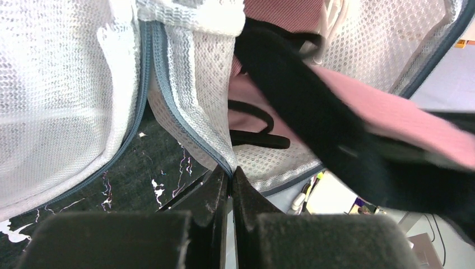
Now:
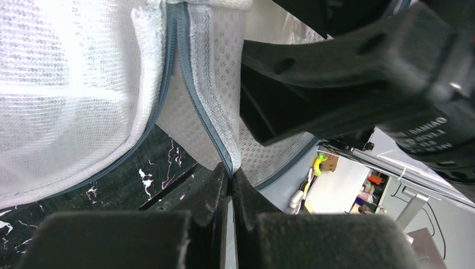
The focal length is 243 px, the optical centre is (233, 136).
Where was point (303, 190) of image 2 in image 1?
[305, 192]
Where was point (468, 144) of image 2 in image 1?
moved
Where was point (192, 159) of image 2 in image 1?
[202, 168]
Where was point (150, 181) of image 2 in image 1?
[161, 190]
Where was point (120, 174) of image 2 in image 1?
[134, 185]
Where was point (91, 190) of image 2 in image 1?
[106, 201]
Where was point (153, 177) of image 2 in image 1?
[164, 187]
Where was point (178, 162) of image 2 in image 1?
[189, 171]
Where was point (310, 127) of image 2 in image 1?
moved
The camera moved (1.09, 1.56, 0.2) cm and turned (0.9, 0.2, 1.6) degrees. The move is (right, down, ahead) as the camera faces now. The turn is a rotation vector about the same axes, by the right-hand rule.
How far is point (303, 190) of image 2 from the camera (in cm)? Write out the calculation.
Same point in image 1: (305, 192)
Lens distortion: small
Corrected for the turn = (305, 192) rotated by (-0.9, -0.2, -1.6) degrees = (306, 194)
Disparity in y = 194 - 190 = 4 px, too small to triangulate
Depth by eye ~ 81.7 cm
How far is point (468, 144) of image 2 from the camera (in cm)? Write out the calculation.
Same point in image 1: it moved, so can't triangulate
Depth by eye ~ 10.0 cm
